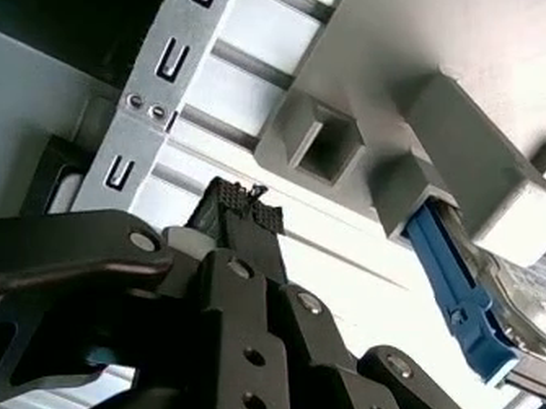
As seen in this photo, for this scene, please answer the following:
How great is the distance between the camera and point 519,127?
37.2 cm

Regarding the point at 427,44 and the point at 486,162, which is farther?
the point at 427,44

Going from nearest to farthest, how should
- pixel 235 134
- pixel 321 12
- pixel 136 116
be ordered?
pixel 136 116, pixel 321 12, pixel 235 134

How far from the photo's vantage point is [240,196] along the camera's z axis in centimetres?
16.6

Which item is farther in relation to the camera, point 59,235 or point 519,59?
point 519,59

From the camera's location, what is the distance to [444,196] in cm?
34.7

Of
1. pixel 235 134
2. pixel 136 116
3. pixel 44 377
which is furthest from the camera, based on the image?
pixel 235 134

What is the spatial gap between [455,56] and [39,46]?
0.231 m

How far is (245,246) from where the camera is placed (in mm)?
142

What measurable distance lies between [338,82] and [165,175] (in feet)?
0.362

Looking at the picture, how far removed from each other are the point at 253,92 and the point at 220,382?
0.290 m

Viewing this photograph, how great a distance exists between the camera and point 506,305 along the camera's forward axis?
27.4cm

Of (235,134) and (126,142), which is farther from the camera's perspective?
(235,134)

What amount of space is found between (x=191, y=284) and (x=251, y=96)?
0.253 metres

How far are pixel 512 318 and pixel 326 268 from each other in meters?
0.159

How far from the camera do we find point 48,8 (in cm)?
22.5

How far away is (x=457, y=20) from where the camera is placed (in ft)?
1.133

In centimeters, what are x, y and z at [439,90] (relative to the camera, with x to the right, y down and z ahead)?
(8.3, -5.7, 34.6)

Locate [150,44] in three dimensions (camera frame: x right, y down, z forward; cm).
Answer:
(-3.3, -4.2, 17.5)

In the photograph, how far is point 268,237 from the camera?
153mm

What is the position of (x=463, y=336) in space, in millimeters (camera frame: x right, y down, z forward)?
(76, 54, 266)

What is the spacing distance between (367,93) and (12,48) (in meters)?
0.214

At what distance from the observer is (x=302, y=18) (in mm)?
344
